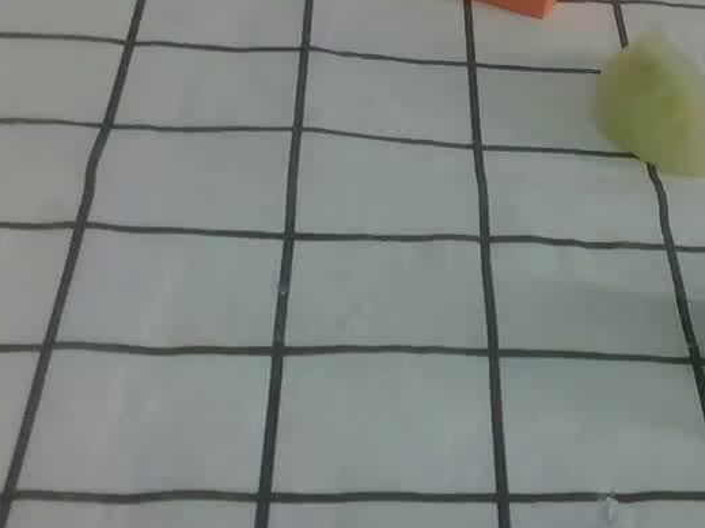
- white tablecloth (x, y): column 68, row 406
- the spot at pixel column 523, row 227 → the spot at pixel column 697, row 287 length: 4.7 cm.
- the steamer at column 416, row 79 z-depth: Not in view.
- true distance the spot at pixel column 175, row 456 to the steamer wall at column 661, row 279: Steamer wall not visible.
